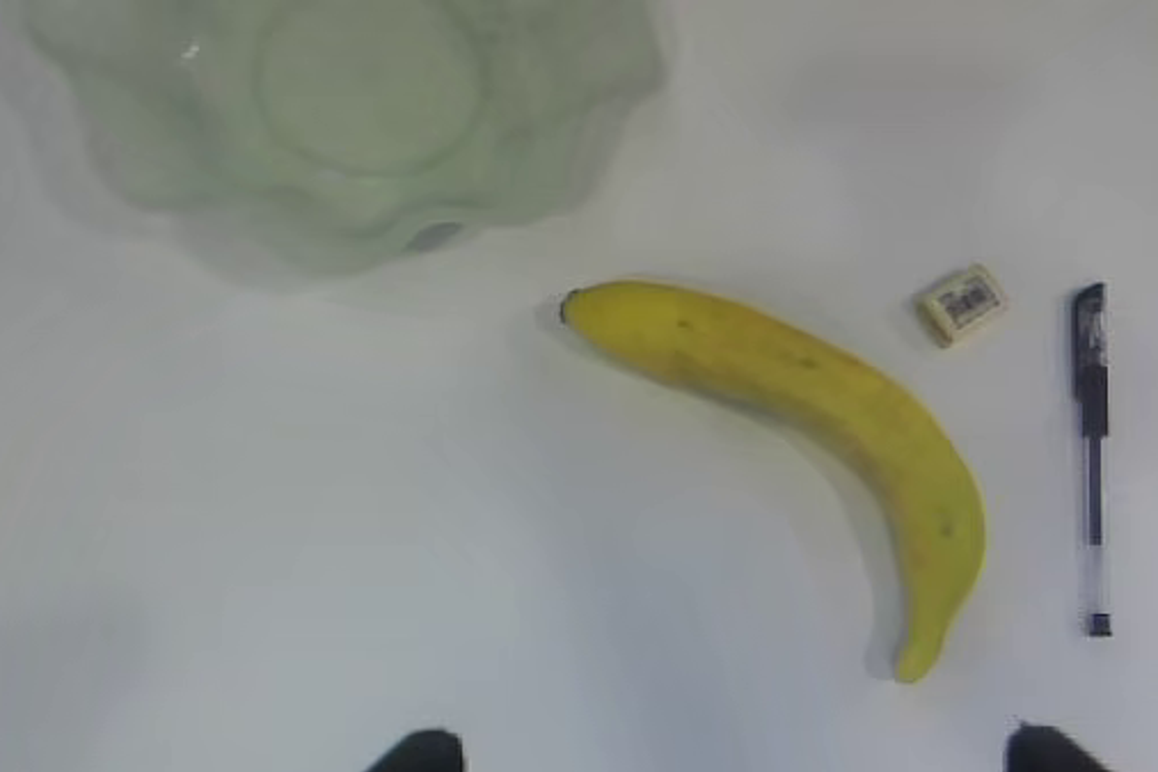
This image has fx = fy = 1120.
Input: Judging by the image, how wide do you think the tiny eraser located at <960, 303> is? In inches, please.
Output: I'd say 1.0 inches.
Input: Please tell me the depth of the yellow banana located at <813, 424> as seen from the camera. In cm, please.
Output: Maybe 42.5 centimetres.
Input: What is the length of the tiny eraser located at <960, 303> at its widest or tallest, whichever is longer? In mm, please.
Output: Probably 35 millimetres.
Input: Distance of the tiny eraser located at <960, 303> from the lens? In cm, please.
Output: About 46.0 centimetres from the camera.
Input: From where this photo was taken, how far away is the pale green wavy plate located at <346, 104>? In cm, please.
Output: Around 45.7 centimetres.
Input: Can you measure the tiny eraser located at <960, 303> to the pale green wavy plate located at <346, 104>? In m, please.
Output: They're about 0.260 metres apart.
